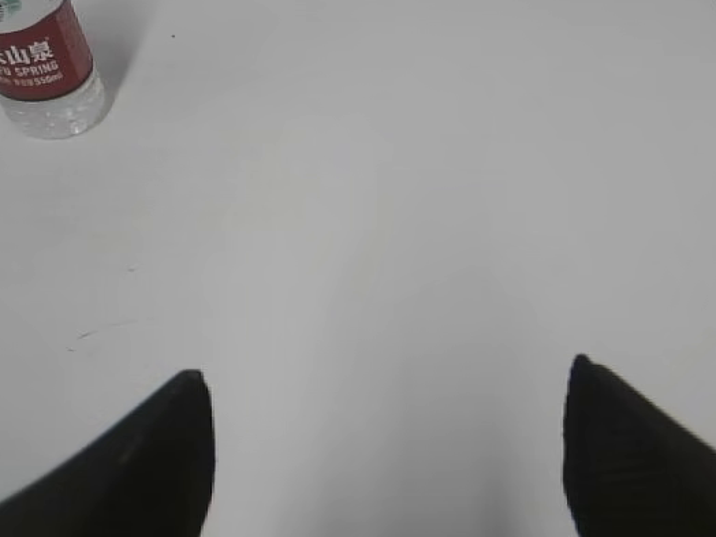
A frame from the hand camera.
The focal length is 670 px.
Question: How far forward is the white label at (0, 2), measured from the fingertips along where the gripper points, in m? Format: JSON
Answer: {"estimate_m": 0.267}

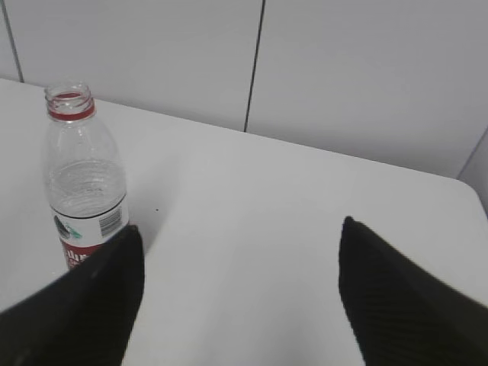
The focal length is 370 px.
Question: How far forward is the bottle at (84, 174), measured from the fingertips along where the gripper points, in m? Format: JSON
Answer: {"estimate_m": 0.156}

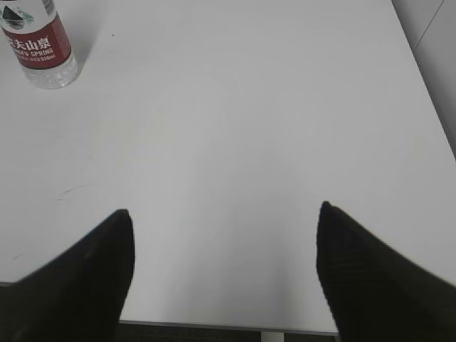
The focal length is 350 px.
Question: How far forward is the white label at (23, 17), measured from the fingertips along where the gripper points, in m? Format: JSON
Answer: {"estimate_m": 0.267}

